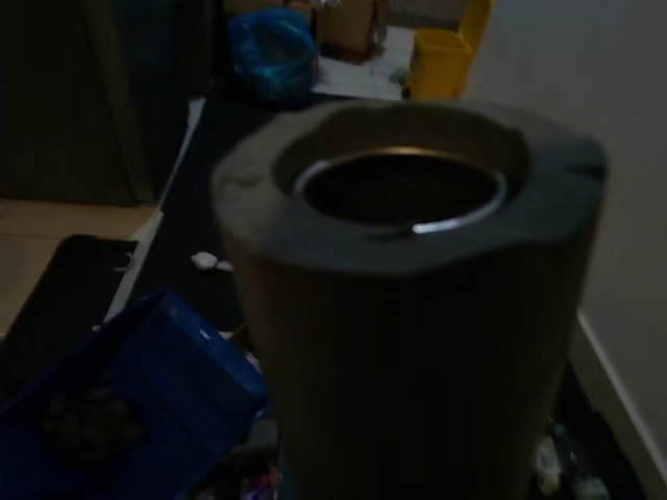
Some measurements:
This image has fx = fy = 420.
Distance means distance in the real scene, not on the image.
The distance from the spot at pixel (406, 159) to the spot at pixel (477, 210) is 2 cm.
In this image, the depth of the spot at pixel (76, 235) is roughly 94 cm.
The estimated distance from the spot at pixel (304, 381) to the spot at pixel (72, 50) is 91 cm.
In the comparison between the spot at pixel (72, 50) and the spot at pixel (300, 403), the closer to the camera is the spot at pixel (300, 403).
